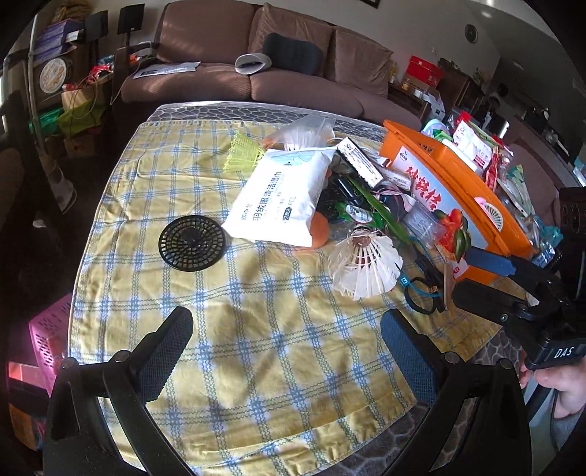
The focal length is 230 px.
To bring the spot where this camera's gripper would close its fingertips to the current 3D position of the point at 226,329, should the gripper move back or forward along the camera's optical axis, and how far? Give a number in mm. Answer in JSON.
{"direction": "forward", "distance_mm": 21}

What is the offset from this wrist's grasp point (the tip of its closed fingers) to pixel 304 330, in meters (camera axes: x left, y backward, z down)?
(-0.014, -0.044, 0.036)

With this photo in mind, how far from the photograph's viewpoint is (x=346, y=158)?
26.9 cm

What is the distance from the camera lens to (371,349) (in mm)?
172

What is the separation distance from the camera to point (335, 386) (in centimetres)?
14.5

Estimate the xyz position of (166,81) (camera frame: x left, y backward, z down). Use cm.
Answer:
(51.5, -66.6, -68.7)

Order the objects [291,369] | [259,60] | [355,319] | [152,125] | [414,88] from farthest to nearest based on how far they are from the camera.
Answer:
[414,88], [259,60], [152,125], [355,319], [291,369]

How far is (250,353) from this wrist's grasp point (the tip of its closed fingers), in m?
0.056

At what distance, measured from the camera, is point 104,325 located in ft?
0.414

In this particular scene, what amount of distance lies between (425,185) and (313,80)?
107.7 centimetres

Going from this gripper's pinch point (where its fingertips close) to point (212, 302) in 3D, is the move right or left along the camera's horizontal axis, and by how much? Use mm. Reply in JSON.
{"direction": "left", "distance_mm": 57}

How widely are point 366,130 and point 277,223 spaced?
0.566m

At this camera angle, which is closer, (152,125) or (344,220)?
(344,220)

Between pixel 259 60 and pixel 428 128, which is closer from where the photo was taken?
pixel 428 128

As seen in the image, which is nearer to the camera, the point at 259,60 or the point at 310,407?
the point at 310,407

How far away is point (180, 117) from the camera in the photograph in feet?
1.230

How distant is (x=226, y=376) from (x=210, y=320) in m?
0.043

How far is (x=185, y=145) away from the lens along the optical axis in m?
0.300

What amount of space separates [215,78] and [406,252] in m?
0.997

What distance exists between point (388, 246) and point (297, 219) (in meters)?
0.083

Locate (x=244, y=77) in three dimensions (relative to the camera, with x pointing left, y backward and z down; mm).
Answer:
(200, -829, -771)

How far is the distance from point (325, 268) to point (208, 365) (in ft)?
0.450

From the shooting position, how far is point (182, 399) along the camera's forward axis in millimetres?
113

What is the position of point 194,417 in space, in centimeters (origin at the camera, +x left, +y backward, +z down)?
(6.2, -10.6, 11.5)

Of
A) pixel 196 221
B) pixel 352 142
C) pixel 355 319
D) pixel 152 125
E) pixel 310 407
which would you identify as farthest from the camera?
pixel 152 125

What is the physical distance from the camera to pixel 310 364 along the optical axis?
0.509 feet

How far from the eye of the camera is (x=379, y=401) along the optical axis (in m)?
0.142
